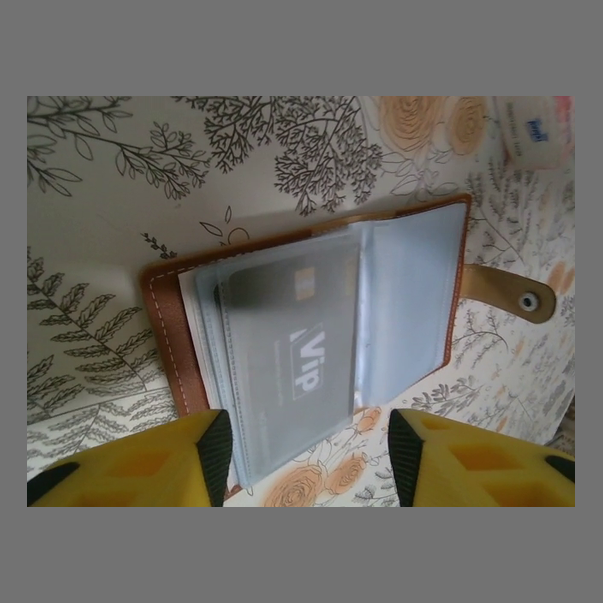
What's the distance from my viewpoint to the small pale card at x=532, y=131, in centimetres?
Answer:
16.0 cm, roughly.
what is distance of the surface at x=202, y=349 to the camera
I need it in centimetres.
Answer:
It's roughly 10.2 cm from the lens.
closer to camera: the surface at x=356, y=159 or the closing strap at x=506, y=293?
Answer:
The surface at x=356, y=159, I think.
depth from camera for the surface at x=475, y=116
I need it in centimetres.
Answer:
Roughly 15.6 cm.
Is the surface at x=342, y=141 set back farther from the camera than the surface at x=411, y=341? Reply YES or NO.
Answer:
NO
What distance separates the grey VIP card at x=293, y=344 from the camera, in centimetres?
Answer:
The camera is 12.2 cm from the grey VIP card at x=293, y=344.
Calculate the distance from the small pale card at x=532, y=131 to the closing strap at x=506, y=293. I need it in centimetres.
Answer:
About 8.0 cm, straight-line.
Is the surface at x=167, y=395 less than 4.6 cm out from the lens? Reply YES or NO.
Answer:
NO
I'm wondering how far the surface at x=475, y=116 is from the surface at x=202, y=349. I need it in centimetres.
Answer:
About 16.1 cm, straight-line.
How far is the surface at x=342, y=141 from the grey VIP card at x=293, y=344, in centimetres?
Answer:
Somewhere around 7.4 cm.
